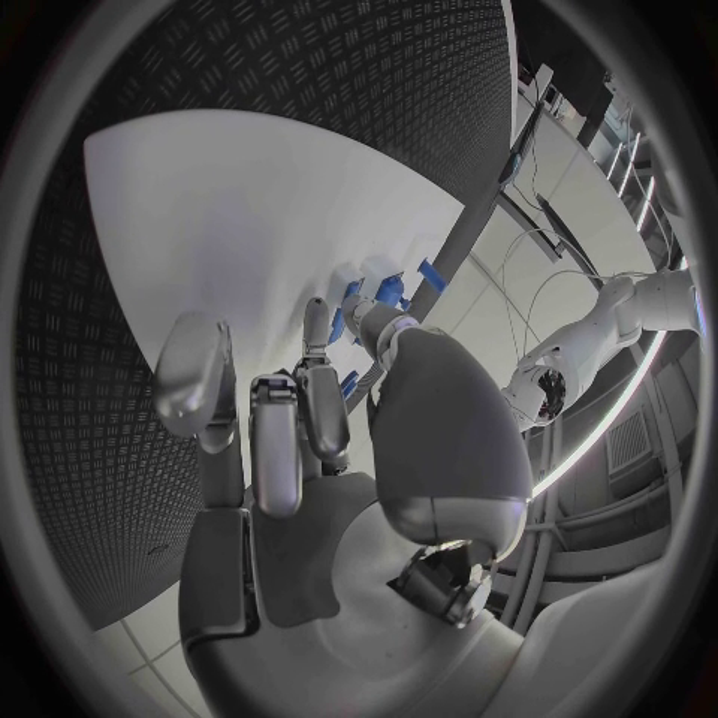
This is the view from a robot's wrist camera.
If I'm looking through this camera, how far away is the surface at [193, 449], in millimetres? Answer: The camera is 119 mm from the surface at [193, 449].
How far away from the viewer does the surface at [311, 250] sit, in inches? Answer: Estimated at 3.9 in.
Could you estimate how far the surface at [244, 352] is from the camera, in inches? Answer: Maybe 4.1 in.
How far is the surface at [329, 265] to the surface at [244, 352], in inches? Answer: Best guess: 2.6 in.
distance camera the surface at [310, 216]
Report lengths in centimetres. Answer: Maybe 8.3 cm.
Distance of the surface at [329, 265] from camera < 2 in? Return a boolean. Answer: false
